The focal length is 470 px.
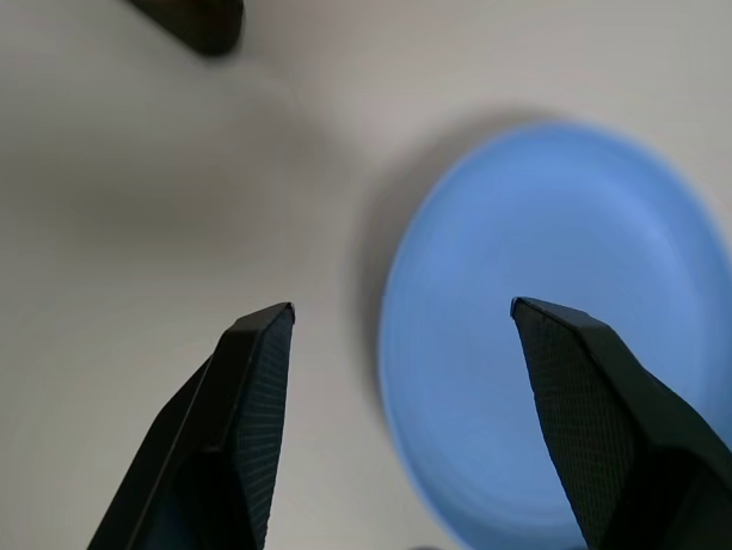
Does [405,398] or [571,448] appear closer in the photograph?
[571,448]

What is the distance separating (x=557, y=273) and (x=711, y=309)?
0.295 feet

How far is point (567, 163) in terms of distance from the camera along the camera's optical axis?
22.8 cm

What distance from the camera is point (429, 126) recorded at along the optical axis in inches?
8.52

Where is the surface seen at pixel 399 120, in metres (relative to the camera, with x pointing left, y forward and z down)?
(-0.015, 0.212, -0.070)

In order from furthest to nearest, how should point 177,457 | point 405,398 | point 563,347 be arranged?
point 405,398 → point 563,347 → point 177,457

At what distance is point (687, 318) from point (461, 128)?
155 mm

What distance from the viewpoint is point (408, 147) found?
21.2cm

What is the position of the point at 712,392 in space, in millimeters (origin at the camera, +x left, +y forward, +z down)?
(-181, 247, 61)

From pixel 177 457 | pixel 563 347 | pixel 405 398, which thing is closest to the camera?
pixel 177 457

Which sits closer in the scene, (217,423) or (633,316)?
(217,423)

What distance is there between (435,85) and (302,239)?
97 millimetres

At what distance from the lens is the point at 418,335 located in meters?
0.201

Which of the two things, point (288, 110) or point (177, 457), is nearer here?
point (177, 457)

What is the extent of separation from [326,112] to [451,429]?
14.6 cm

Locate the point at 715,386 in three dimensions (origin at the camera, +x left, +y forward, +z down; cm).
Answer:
(-18.3, 24.7, 5.8)

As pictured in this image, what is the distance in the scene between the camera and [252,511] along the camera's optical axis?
0.068 meters

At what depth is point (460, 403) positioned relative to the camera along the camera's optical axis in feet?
0.667

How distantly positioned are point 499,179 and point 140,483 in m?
0.200

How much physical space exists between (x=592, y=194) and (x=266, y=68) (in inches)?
6.50

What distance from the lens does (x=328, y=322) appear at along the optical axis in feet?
0.628

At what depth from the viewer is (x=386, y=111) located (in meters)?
0.211

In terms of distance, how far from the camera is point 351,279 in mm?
197
